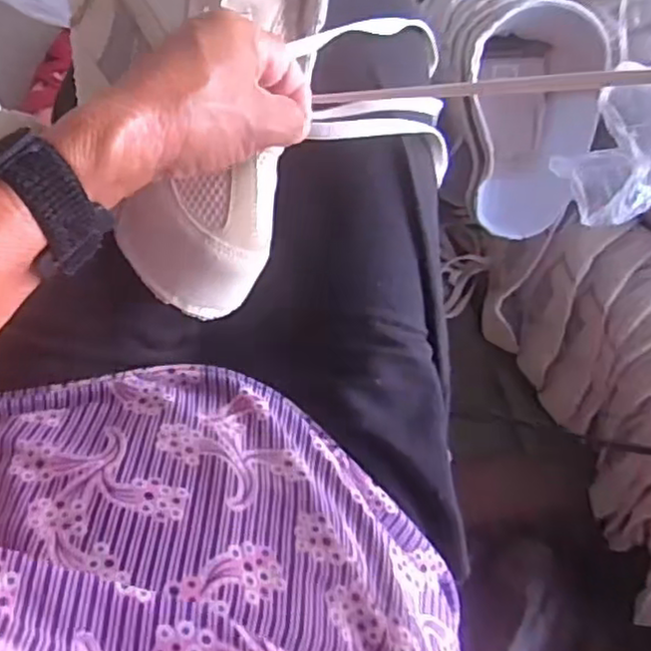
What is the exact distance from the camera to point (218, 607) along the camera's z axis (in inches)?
10.08

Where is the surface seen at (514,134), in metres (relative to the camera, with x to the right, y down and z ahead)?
(0.194, -0.209, 0.757)

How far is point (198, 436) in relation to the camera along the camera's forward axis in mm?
311

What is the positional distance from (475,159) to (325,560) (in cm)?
53.9

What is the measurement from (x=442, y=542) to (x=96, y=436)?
0.20 metres

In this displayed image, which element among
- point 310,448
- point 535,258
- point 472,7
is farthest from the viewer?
point 535,258

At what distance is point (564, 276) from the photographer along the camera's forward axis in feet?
2.53

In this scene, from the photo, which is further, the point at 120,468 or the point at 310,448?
the point at 310,448

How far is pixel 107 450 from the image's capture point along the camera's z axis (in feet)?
0.95

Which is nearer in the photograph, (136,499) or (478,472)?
(136,499)

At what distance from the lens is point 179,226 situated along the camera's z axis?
31.9cm

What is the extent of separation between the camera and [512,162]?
76.5 cm

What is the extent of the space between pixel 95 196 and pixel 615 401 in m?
0.69

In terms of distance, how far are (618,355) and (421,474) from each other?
0.47m

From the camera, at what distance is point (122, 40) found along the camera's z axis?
12.76 inches

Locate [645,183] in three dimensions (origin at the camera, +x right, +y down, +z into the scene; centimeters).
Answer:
(26.4, -12.6, 63.5)

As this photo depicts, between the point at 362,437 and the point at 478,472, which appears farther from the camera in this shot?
the point at 478,472

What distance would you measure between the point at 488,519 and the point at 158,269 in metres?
0.69

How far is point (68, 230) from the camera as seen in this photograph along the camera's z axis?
0.764ft

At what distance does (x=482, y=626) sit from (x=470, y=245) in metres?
0.41

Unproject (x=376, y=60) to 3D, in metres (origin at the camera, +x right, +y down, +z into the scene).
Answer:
(0.026, -0.144, 0.364)

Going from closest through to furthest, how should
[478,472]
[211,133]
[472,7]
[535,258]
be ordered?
[211,133] < [472,7] < [535,258] < [478,472]

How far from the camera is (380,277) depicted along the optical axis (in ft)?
1.23
